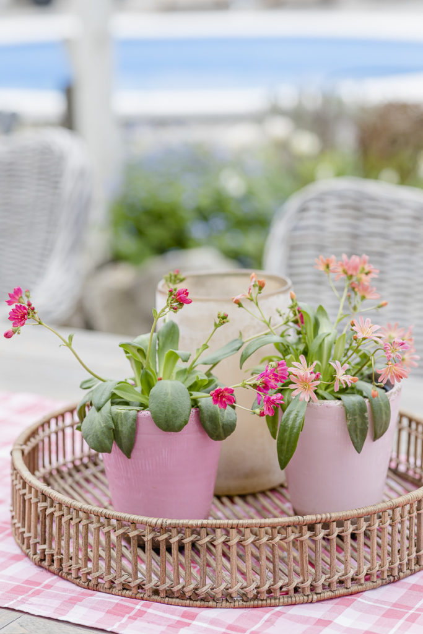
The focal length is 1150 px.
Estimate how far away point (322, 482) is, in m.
1.05
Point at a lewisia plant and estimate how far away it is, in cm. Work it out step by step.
Location: (327, 355)
Edges: (278, 456), (376, 270)
Size in pixels = √((376 - 278)² + (456 - 270)²) = 210 px
Actual size ≈ 19.7 cm
Distance from the camera = focal length · actual size / size in pixels = 1150 · 19.7 / 210 = 107.9 cm
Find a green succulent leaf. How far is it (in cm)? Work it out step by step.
Location: (290, 430)
Edges: (281, 468), (298, 396)
Size in pixels = √((298 - 281)² + (468 - 396)²) = 74 px
Actual size ≈ 6.6 cm
Distance from the camera = focal length · actual size / size in pixels = 1150 · 6.6 / 74 = 102.6 cm
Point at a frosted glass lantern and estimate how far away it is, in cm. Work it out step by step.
Location: (196, 328)
Edges: (218, 271), (253, 490)
Size in pixels = √((253 - 218)² + (490 - 271)²) = 222 px
Actual size ≈ 22.5 cm
Distance from the camera = focal length · actual size / size in pixels = 1150 · 22.5 / 222 = 116.6 cm
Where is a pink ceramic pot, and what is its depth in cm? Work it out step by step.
Location: (338, 460)
Edges: (298, 514), (396, 385)
Size in pixels = √((396 - 298)² + (514 - 385)²) = 162 px
Actual size ≈ 14.9 cm
Distance from the camera = focal length · actual size / size in pixels = 1150 · 14.9 / 162 = 105.8 cm
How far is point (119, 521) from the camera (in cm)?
98.3
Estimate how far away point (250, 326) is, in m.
1.14
